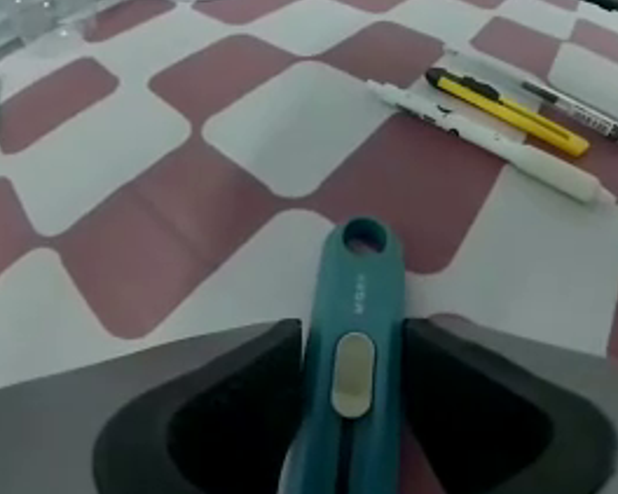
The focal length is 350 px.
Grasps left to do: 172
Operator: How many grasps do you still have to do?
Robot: 172 grasps left
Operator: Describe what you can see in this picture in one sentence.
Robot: A teal utility knife sits between the dark jaws of my gripper above a red and white checkered surface, with pens and a yellow cutter lying at the upper right.
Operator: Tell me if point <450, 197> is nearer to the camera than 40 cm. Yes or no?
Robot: yes
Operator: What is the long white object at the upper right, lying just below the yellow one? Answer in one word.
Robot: Pen
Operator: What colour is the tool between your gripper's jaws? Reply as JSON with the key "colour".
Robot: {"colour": "teal"}
